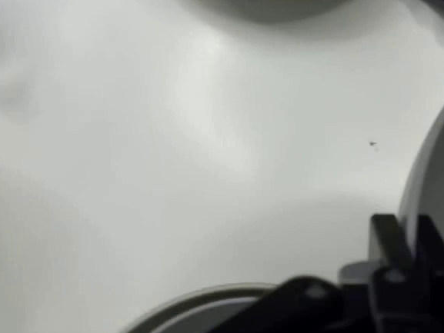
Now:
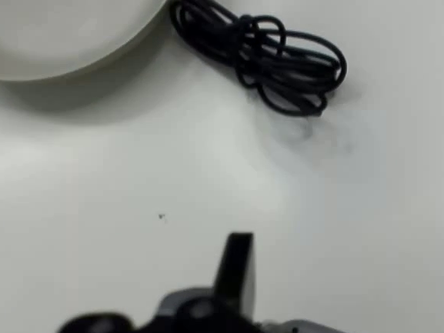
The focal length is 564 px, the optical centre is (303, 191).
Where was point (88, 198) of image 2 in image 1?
[292, 115]
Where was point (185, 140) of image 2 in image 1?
[395, 73]
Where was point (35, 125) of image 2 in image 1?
[239, 29]
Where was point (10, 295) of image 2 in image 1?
[204, 203]
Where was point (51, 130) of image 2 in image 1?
[256, 37]
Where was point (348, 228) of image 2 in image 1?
out of view
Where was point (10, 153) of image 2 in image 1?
[211, 54]
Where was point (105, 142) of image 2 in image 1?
[313, 61]
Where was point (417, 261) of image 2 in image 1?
out of view
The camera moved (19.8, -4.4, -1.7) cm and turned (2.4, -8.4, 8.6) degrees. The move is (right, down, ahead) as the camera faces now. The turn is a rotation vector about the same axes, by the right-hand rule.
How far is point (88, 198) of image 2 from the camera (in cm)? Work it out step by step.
In image 1: (292, 115)
Lens distortion: small
Corrected for the turn = (292, 115) rotated by (-2.4, 8.4, -8.6) degrees = (365, 135)
Parallax in x = 365 - 88 = 277 px
Pixels from centre = 365 - 303 = 62 px
Depth = (focal length * move right - pixels from centre * move ahead) / parallax = (564 * 19.8 - 62 * (-1.7)) / 277 = (11167.2 - (-105.4)) / 277 = 11272.6 / 277 = 40.7 cm
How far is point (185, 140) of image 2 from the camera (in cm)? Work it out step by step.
In image 1: (395, 73)
Lens distortion: small
Corrected for the turn = (395, 73) rotated by (-2.4, 8.4, -8.6) degrees = (463, 75)
Parallax in x = 463 - 185 = 278 px
Pixels from centre = 463 - 303 = 160 px
Depth = (focal length * move right - pixels from centre * move ahead) / parallax = (564 * 19.8 - 160 * (-1.7)) / 278 = (11167.2 - (-272)) / 278 = 11439.2 / 278 = 41.1 cm
